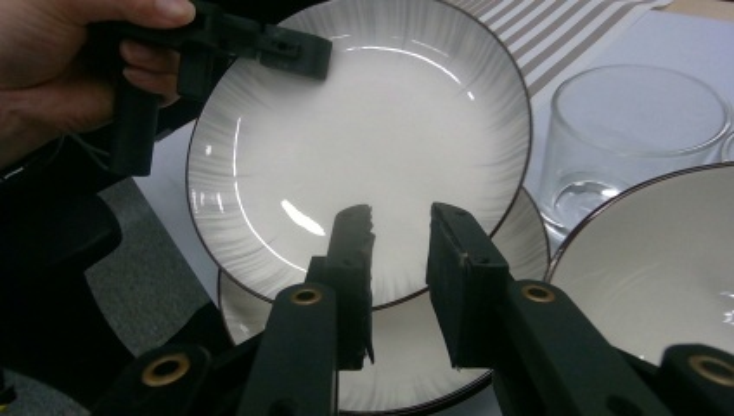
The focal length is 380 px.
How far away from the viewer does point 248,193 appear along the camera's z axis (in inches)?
8.64

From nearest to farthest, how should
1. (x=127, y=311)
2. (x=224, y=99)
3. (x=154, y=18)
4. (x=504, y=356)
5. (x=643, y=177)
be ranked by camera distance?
(x=504, y=356) → (x=643, y=177) → (x=154, y=18) → (x=224, y=99) → (x=127, y=311)

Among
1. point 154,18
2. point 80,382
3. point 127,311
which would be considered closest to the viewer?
point 154,18

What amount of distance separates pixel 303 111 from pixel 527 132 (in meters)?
0.131

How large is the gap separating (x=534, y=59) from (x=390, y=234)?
28.7 centimetres

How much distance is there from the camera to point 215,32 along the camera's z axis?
0.202 metres

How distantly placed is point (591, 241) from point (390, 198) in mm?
108

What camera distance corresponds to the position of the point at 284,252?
0.201 metres

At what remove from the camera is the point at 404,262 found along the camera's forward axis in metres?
0.175

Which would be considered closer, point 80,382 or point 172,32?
point 172,32

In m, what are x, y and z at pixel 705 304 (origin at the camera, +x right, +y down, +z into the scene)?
(0.111, 0.031, 0.123)

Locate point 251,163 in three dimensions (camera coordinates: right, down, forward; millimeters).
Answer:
(-70, -27, 229)

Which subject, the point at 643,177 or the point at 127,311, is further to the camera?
the point at 127,311

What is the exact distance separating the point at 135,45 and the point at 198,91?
0.041 meters

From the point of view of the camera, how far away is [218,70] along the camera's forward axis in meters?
0.229

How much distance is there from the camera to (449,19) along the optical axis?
0.211 meters

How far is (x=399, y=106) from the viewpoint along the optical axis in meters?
0.220

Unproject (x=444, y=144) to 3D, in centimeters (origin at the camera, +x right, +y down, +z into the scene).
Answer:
(4.1, -3.4, 20.3)

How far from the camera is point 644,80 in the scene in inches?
7.91

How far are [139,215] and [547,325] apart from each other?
1.438 meters

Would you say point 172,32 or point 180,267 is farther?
point 180,267

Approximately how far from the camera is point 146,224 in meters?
1.228
